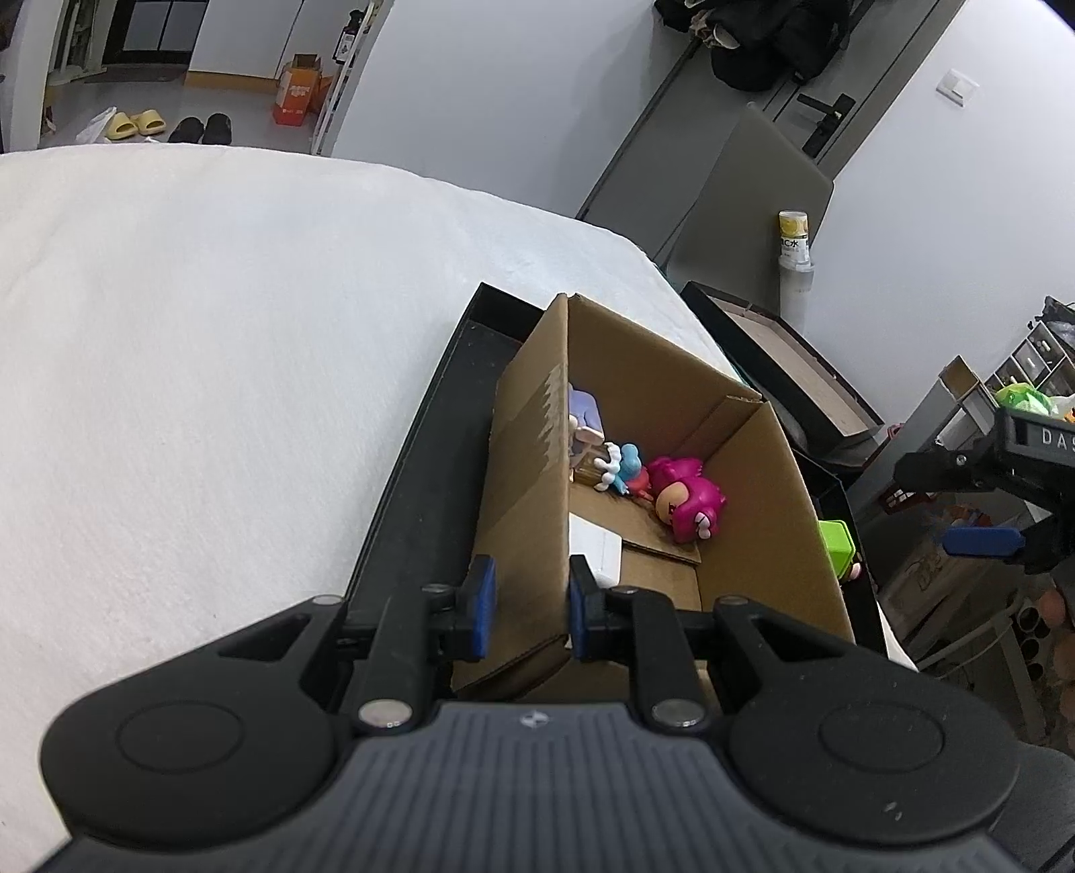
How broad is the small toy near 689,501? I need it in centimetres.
3.8 centimetres
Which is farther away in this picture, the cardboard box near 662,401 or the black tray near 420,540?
the cardboard box
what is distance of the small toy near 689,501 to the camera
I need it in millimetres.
282 millimetres
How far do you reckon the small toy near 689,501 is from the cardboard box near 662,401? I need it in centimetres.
6.3 centimetres
